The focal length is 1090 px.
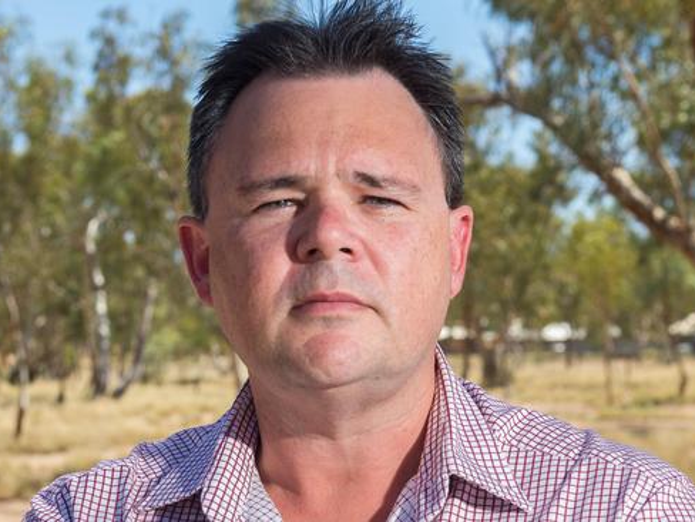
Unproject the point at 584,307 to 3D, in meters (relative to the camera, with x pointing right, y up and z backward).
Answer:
(10.55, -2.06, -48.75)

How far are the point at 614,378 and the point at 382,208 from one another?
44.6 metres

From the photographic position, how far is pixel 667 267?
1552 inches

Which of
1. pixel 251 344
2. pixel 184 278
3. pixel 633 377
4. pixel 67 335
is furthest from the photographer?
pixel 633 377

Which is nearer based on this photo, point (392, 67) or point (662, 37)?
point (392, 67)

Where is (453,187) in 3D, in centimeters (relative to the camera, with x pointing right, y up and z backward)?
(19, 13, -200)

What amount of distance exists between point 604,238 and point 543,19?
22281 mm

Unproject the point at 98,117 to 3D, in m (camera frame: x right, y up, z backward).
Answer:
(-4.78, 2.75, -20.96)

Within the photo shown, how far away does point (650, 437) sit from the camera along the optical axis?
2030 centimetres

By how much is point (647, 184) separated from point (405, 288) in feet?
43.9

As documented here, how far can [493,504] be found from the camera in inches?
64.1

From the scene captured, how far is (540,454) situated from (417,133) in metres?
0.57

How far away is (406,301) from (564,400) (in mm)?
32272

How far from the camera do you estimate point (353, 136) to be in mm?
1744

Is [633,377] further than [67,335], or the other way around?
[633,377]

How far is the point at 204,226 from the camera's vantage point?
1.93m

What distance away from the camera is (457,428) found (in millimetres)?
1731

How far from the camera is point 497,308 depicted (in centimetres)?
3191

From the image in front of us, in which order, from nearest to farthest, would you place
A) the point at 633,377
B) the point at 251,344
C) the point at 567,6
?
the point at 251,344 → the point at 567,6 → the point at 633,377

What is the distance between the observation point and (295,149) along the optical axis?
1731mm

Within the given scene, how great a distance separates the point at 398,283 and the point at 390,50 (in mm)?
480

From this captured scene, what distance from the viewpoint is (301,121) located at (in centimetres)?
176

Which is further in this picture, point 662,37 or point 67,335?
point 67,335
